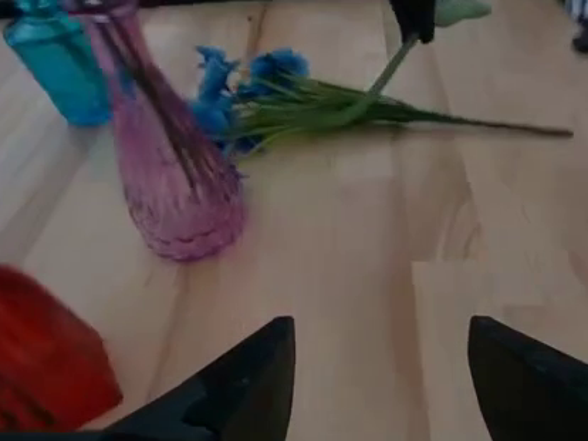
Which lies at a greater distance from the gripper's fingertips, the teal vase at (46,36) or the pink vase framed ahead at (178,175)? teal vase
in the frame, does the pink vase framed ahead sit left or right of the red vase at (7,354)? right
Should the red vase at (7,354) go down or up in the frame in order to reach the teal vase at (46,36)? up
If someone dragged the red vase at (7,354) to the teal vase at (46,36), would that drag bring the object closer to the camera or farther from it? farther
